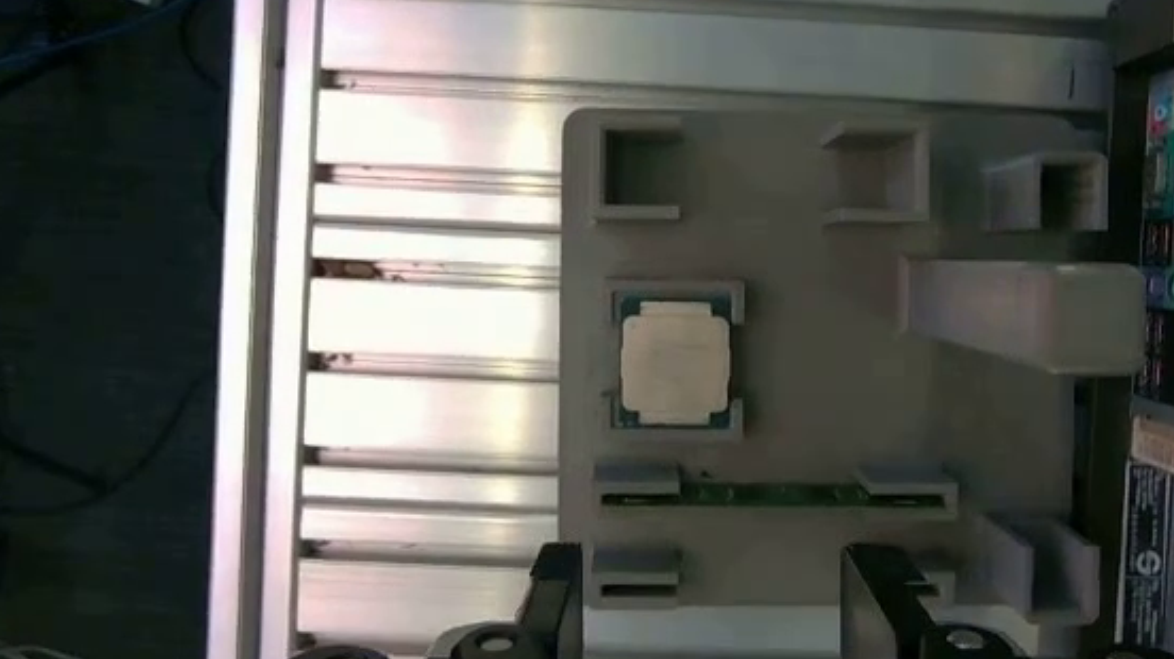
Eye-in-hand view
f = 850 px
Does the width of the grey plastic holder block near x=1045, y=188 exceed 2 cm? Yes
